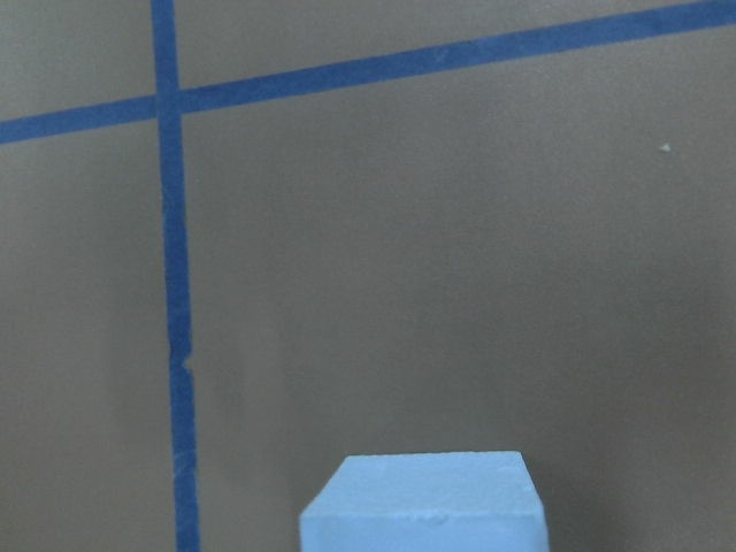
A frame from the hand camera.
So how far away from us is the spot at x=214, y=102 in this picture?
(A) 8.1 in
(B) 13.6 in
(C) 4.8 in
A
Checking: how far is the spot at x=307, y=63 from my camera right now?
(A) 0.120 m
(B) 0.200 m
B
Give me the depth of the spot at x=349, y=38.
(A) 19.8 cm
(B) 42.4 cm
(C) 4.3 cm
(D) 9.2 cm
A
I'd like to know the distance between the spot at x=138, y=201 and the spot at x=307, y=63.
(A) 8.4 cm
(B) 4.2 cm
A
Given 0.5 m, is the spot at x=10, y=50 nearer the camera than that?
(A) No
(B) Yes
B
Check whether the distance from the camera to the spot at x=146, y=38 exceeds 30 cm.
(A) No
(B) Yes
A
